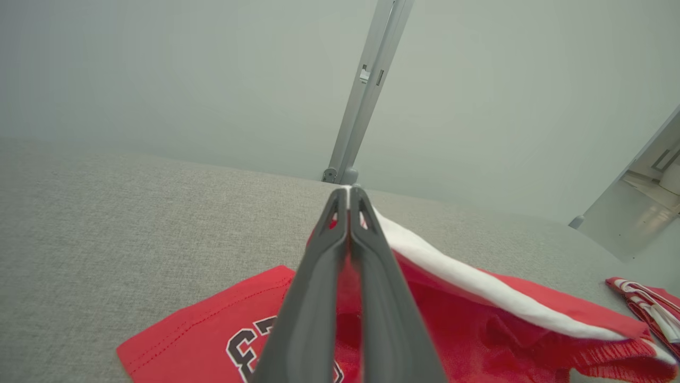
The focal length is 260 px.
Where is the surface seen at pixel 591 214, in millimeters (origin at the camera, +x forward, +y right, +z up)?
(1011, 1023, -128)

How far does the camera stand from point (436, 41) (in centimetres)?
57.1

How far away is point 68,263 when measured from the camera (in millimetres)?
172

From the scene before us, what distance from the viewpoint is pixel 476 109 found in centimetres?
67.6

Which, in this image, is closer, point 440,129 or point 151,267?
point 151,267

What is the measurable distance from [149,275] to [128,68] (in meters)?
0.513

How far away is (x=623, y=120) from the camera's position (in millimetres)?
769

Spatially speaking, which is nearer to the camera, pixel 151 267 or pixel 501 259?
pixel 151 267

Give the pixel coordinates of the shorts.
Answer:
(425,298)

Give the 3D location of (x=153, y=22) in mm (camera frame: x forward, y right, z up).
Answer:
(465, -344, 298)

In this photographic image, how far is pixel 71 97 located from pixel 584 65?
121.5 cm

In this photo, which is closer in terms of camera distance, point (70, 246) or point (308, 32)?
point (70, 246)

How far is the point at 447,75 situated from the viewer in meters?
0.617

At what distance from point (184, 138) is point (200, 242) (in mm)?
466

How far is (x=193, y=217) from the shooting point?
24.1 cm

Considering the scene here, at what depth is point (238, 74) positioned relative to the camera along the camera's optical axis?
0.536m

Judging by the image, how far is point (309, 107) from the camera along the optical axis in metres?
0.598

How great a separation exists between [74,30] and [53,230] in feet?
1.613
